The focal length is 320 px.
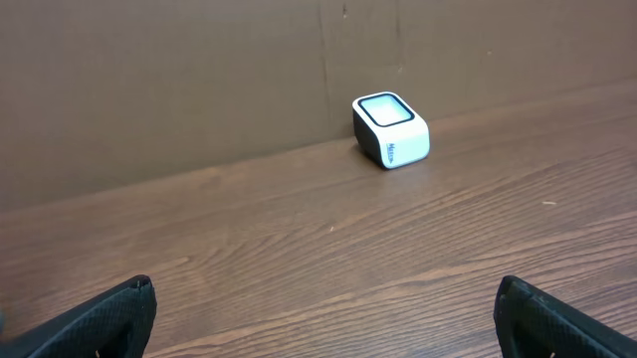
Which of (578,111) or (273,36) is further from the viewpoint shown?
(578,111)

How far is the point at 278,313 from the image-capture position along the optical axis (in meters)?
0.301

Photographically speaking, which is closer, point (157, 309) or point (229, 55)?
point (157, 309)

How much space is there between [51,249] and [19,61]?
0.982ft

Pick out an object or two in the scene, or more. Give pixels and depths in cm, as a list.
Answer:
- scanner (390, 130): 49.6 cm
- brown cardboard wall (199, 79): 55.6 cm

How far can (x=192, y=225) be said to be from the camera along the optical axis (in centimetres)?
44.9

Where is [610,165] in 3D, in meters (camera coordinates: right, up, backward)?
(0.402, 0.020, -0.442)

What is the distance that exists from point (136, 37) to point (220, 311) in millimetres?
452

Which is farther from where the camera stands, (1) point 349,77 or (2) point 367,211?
(1) point 349,77

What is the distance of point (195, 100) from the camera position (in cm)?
57.0

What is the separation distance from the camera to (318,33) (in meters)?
0.560

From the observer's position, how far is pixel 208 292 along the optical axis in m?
0.335

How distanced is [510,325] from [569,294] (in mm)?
271

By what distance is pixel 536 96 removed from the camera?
708 millimetres

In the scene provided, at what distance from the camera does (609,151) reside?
0.473 metres

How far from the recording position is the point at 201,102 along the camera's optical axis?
0.574 m

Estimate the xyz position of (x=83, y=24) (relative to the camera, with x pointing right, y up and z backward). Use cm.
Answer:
(-36.3, 23.9, -49.0)

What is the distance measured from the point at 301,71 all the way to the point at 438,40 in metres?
0.269
